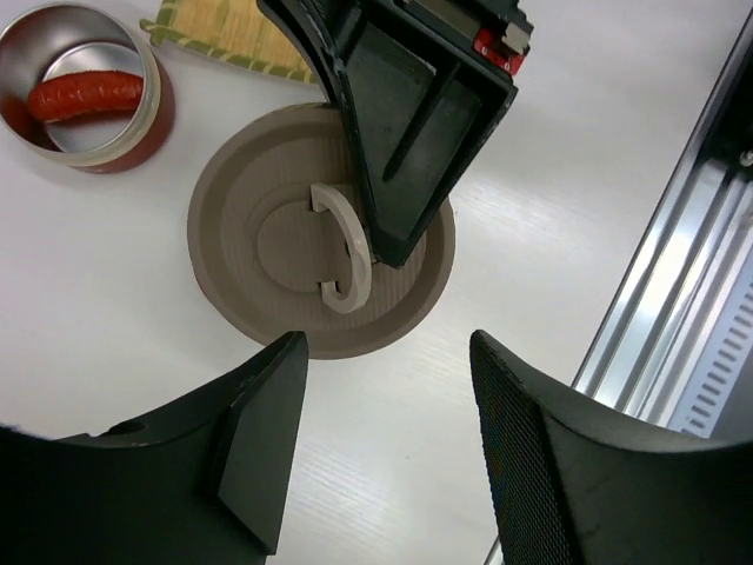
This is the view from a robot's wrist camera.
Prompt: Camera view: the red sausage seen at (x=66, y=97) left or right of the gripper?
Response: From what I can see, left.

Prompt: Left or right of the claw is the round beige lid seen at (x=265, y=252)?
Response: Left, judging by the image.

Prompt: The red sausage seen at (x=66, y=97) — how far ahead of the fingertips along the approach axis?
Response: Approx. 9.7 in.

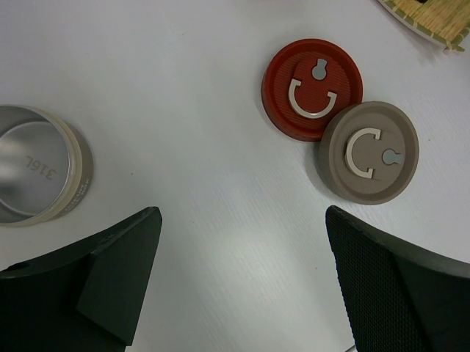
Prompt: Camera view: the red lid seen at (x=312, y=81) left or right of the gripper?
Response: From what I can see, right.

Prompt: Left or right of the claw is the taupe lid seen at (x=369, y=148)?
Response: Right, judging by the image.

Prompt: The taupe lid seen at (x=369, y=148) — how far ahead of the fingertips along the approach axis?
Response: Approx. 5.7 in.

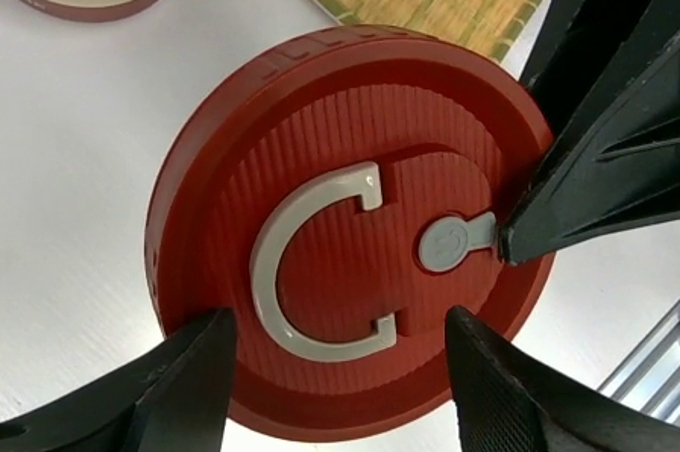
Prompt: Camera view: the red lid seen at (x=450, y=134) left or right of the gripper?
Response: From what I can see, right.

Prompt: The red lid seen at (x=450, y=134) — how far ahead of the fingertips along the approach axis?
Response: Approx. 1.4 in.

